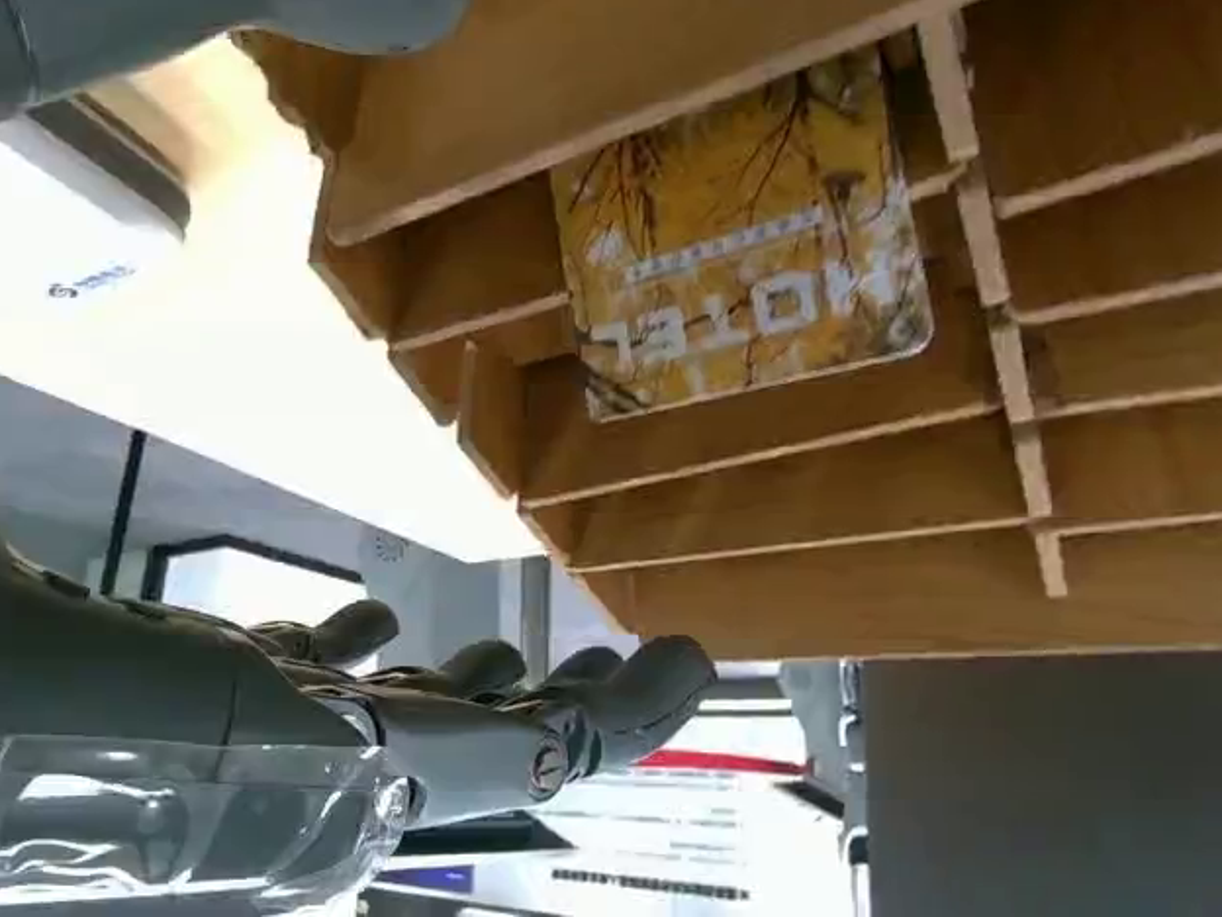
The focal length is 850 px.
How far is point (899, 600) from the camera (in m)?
0.193
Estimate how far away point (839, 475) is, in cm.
18.4
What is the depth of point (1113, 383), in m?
0.139
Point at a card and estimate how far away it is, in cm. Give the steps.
Pixel: (747, 241)
Opposite edges: (562, 272), (906, 196)
Span in pixels = sqrt((906 - 562)**2 + (272 - 196)**2) = 352 px
True span ~ 5.4 cm
Depth = focal length * true span / span in pixels = 850 * 5.4 / 352 = 13.0 cm
